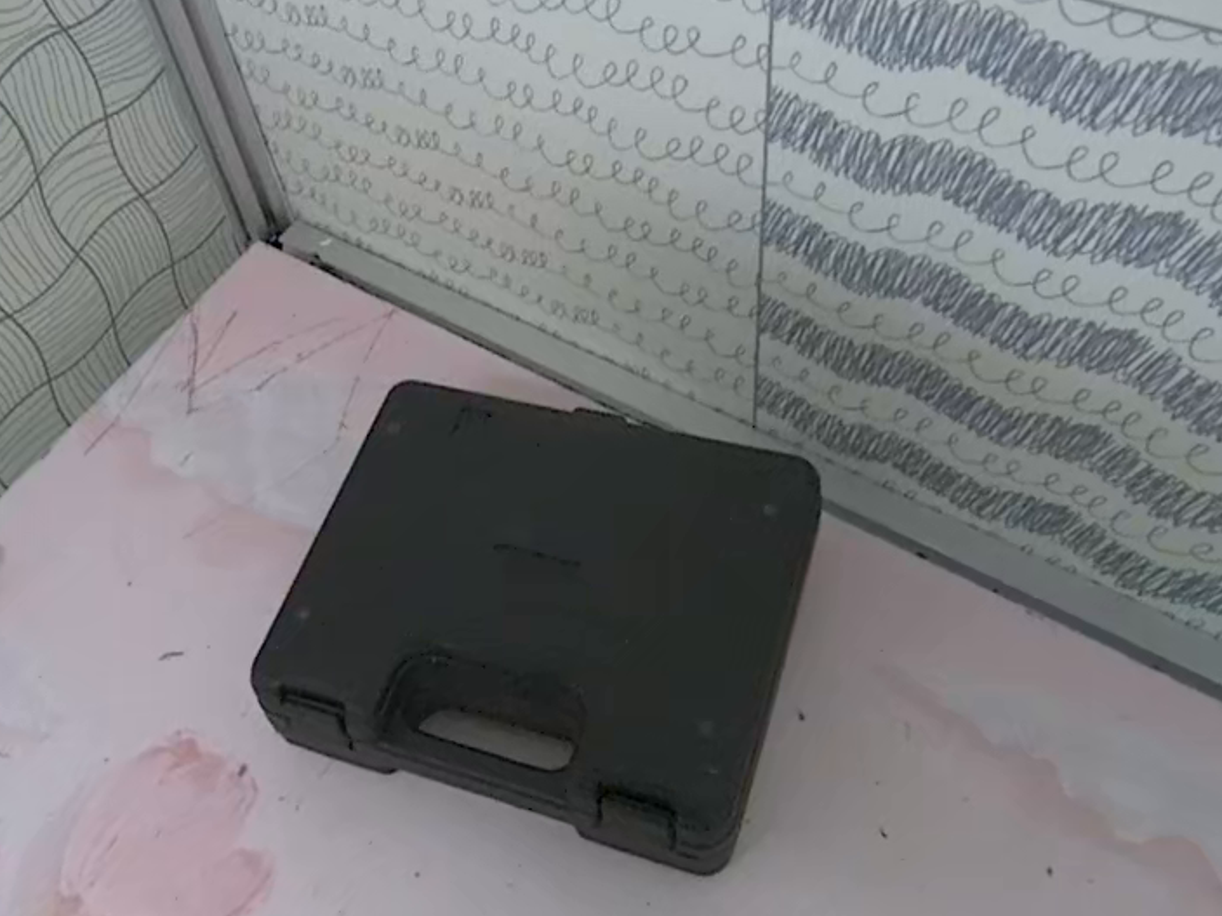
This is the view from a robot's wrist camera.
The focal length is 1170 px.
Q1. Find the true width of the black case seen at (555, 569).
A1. Approx. 23.0cm.

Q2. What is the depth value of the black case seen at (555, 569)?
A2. Approx. 54.7cm.

